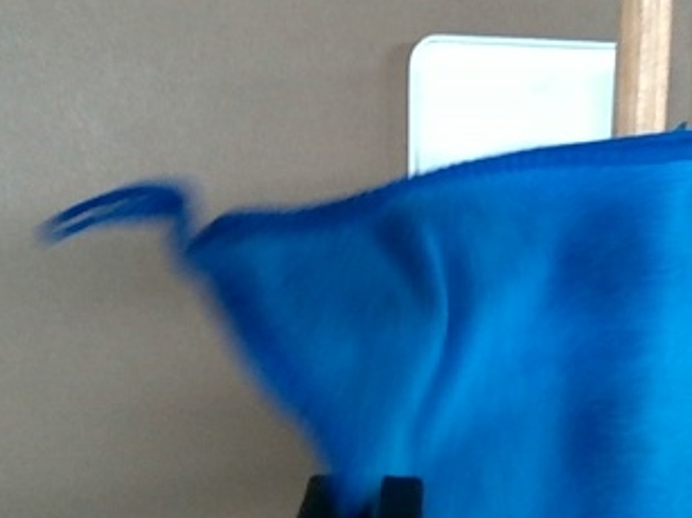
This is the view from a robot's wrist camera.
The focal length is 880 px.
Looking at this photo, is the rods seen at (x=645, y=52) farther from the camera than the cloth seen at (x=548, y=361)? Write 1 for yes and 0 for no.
1
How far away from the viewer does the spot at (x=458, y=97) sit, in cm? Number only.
36.0
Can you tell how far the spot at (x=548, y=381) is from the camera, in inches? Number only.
7.1
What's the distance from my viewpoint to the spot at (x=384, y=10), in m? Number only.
0.358
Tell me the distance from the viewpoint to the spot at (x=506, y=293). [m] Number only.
0.175
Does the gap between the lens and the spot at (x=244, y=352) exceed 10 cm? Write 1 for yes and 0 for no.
1
